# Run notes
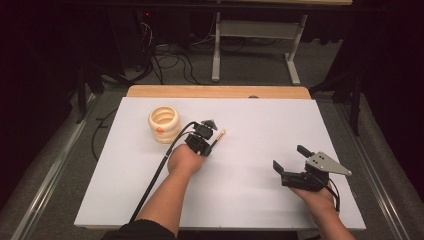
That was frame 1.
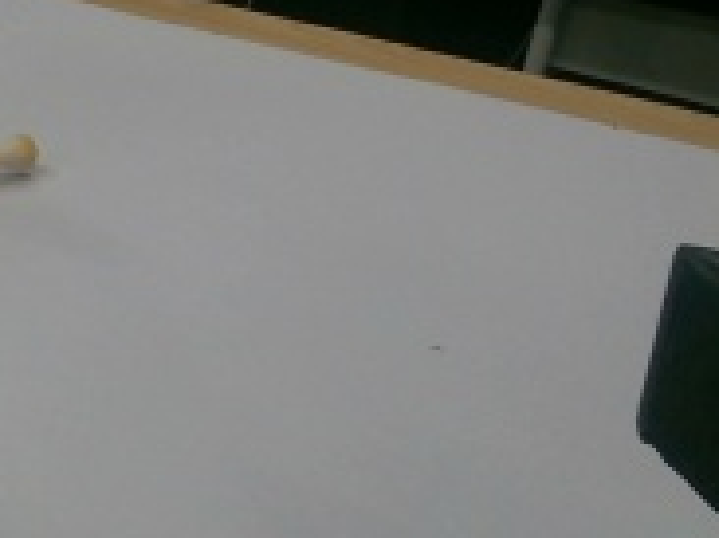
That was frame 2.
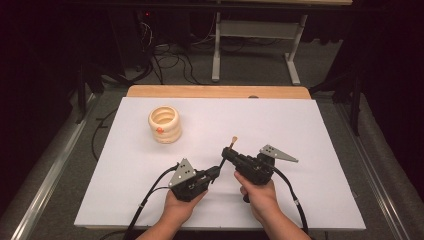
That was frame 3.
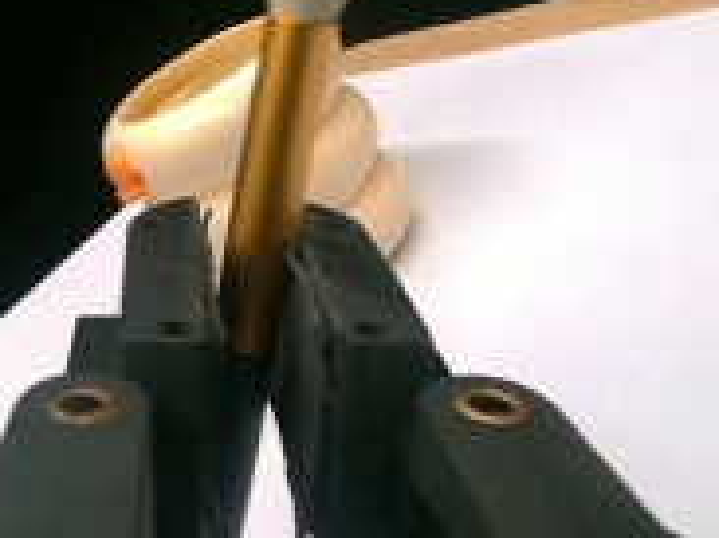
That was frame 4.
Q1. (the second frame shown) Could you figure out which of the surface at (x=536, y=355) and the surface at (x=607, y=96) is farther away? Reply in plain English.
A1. Measured from the camera, the farther of the surface at (x=536, y=355) and the surface at (x=607, y=96) is the surface at (x=607, y=96).

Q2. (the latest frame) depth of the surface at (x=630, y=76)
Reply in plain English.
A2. The distance from the camera to the surface at (x=630, y=76) is 38.6 cm.

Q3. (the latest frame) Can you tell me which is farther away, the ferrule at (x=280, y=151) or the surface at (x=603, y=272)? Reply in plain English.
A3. As for the ferrule at (x=280, y=151) and the surface at (x=603, y=272), the farther away is the surface at (x=603, y=272).

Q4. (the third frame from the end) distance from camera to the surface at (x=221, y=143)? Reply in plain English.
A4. The surface at (x=221, y=143) lies at roughly 34.6 cm from the camera.

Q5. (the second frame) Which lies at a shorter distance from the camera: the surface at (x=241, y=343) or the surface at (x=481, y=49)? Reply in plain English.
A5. Of the surface at (x=241, y=343) and the surface at (x=481, y=49), the one in front from the camera's view is the surface at (x=241, y=343).

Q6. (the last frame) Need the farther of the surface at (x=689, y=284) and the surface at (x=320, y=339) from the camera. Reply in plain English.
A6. Comparing the surface at (x=689, y=284) with the surface at (x=320, y=339), the object at greater depth is the surface at (x=689, y=284).

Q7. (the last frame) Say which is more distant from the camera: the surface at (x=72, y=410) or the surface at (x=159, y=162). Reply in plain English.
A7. Depth comparison of the surface at (x=72, y=410) and the surface at (x=159, y=162): the farther is the surface at (x=159, y=162).

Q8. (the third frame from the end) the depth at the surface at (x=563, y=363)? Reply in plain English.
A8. The estimated depth of the surface at (x=563, y=363) from the camera is 26.2 cm.

